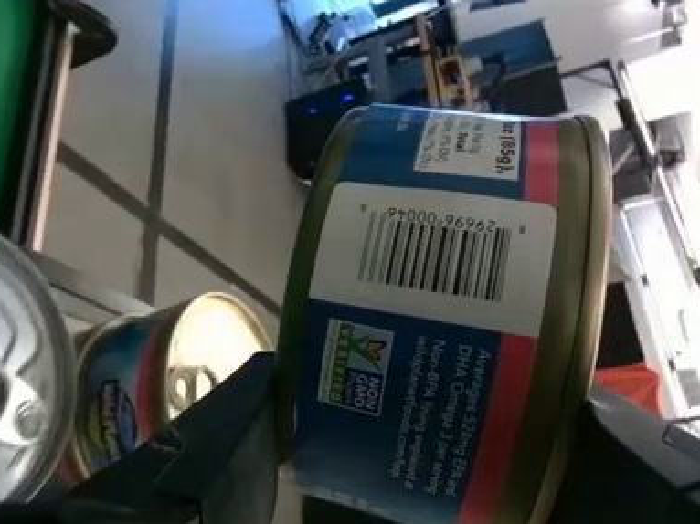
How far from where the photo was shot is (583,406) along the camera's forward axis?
0.081 m

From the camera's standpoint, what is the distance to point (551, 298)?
0.275ft

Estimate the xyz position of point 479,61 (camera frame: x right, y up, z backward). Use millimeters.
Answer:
(868, 1344, -4029)

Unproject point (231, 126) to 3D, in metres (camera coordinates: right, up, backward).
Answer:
(-0.539, 0.613, -2.731)

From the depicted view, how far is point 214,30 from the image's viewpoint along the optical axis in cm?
279.8

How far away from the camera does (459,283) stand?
87mm

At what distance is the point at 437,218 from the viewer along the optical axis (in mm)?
90

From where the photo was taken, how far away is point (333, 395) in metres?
0.091

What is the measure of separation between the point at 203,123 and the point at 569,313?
2.564 meters

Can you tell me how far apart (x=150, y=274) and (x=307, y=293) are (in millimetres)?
1936

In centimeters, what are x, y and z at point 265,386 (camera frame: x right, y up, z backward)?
(-1.2, -1.8, -8.8)

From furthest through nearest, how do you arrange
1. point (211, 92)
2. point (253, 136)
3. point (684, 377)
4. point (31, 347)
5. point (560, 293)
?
point (684, 377) → point (253, 136) → point (211, 92) → point (31, 347) → point (560, 293)

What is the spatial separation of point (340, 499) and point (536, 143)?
0.068 metres

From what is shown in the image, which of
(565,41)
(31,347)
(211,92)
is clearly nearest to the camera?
(31,347)

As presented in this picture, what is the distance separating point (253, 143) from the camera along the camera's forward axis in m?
2.904

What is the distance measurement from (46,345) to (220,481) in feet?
0.467

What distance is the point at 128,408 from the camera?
8.02 inches

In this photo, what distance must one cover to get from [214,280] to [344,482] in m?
2.246

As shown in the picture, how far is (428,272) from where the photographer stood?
0.088 m

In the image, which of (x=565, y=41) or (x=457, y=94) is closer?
(x=457, y=94)

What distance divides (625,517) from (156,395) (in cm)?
16.6

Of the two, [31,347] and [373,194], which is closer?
[373,194]
